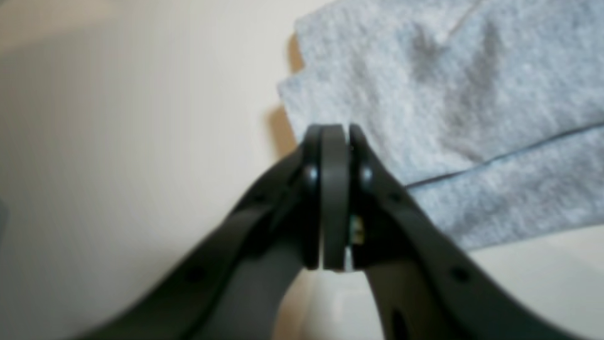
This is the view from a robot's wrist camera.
1. The spot at (356, 31) vs the spot at (529, 254): is the first one farther from the camera? Write 1 for yes and 0 for no.
1
2. Does the camera see the spot at (92, 183) at a greater distance than the spot at (581, 104)? Write 1 for yes and 0 for no.
1
3. How far does the camera sit from the spot at (552, 153)? Use a full sentence.
The range from the camera to the spot at (552, 153) is 13.6 cm.
4. camera to the spot at (242, 237) distance pls
Use a full sentence.
The image puts the spot at (242, 237) at a depth of 7.4 cm.
5. how far is it the spot at (37, 71) to the spot at (92, 183)
Use a full sentence.
The distance separating the spot at (37, 71) and the spot at (92, 183) is roughly 14.4 cm.
6. Say how far the spot at (242, 237) is from the spot at (529, 254). Use a full sentence.
The distance separating the spot at (242, 237) and the spot at (529, 254) is roughly 13.2 cm.
7. Estimate the camera's range to the spot at (37, 71). Use a full sentence.
The spot at (37, 71) lies at roughly 35.1 cm from the camera.
